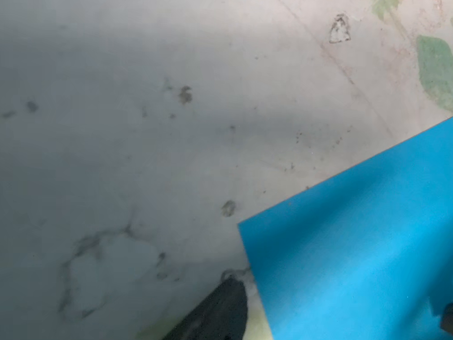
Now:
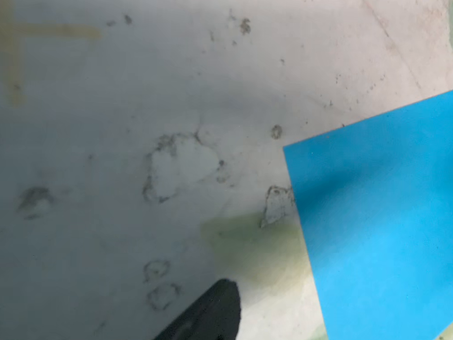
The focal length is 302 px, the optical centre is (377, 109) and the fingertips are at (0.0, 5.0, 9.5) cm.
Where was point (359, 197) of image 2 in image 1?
[329, 262]
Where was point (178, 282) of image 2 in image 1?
out of view
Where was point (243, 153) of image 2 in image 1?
[188, 239]
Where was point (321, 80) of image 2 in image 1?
[279, 142]
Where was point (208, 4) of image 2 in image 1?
[137, 76]
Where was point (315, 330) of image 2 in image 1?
out of view
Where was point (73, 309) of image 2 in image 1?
out of view
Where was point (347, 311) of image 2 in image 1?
out of view
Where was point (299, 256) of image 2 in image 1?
out of view
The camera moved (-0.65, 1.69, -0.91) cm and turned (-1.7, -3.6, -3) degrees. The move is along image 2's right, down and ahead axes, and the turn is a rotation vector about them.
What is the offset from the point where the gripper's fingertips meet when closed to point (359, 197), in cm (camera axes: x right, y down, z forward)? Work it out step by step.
In image 1: (329, 262)
Lens distortion: small
With the camera's turn undone = (329, 262) rotated by (1.7, 3.6, 3) degrees = (341, 247)
Shift in y = 247 - 197 = 50 px
Pixels from centre = 247 - 109 = 138 px
Depth = (focal length * move down - pixels from centre * move ahead) / shift = (302 * 1.69 - 138 * (-0.91)) / 50 = (510.38 - (-125.58)) / 50 = 635.96 / 50 = 12.7 cm
Right of the camera: about -0.7 cm
Down from the camera: about 3.4 cm
From the fingertips = (right, down, depth) - fingertips = (-0.7, 3.4, 12.7) - (0.0, 5.0, 9.5) = (-0.7, -1.6, 3.2) cm
Would closing now pinch that exact spot? no
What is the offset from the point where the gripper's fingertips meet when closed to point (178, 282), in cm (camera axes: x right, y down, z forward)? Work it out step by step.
In image 1: out of view, so can't triangulate
Depth by eye: about 9.5 cm
Right of the camera: about -6.2 cm
Down from the camera: about 5.0 cm
From the fingertips = (right, down, depth) - fingertips = (-6.2, 5.0, 9.5) - (0.0, 5.0, 9.5) = (-6.2, 0.0, 0.0) cm
Would closing now pinch that exact spot? no
